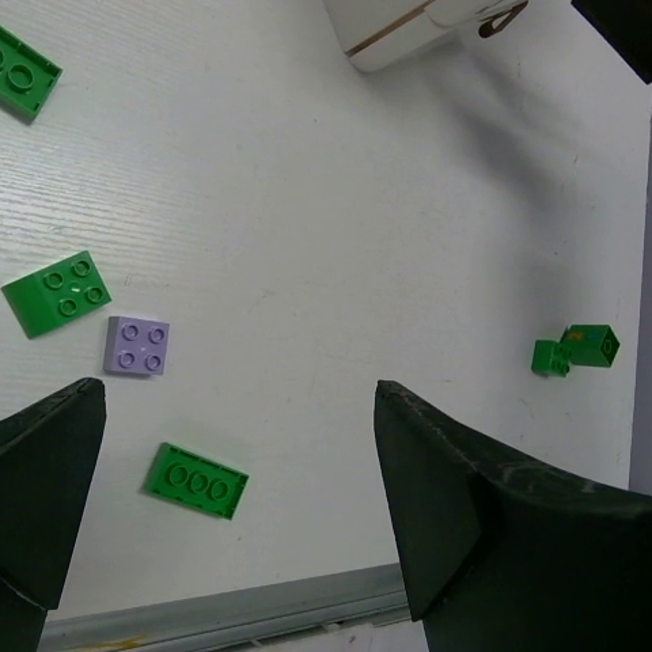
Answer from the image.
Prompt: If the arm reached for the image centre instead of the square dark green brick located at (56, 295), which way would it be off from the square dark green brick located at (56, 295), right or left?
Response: right

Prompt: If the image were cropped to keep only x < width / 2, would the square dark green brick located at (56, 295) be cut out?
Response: no

